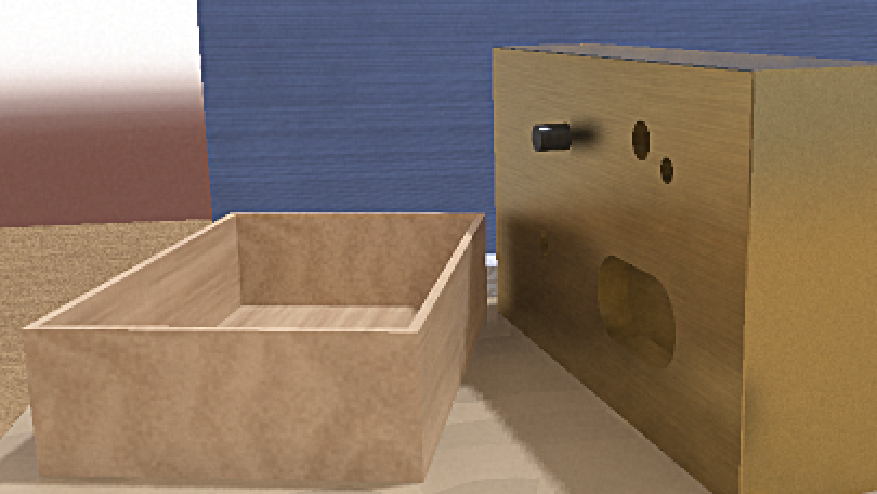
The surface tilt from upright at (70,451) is 0 degrees.
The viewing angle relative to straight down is 77 degrees.
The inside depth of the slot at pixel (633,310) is 1.1 centimeters.
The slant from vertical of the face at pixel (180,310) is 0 degrees.
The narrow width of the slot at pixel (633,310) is 2.8 centimeters.
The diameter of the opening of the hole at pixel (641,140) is 1.2 centimeters.
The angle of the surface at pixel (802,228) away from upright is 0 degrees.
